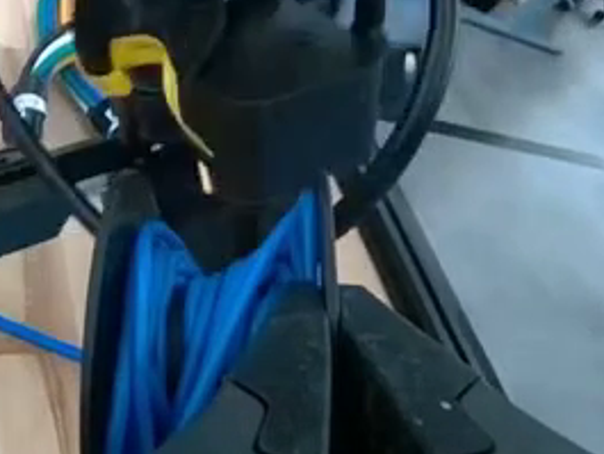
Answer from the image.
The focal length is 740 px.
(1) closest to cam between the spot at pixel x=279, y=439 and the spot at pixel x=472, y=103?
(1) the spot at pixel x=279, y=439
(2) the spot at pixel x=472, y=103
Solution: 1
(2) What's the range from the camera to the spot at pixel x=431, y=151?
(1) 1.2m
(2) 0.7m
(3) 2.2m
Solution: 3
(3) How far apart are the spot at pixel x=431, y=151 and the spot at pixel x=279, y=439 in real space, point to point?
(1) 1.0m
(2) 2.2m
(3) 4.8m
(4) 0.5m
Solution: 2
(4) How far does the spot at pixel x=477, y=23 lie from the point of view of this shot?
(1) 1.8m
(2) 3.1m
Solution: 2
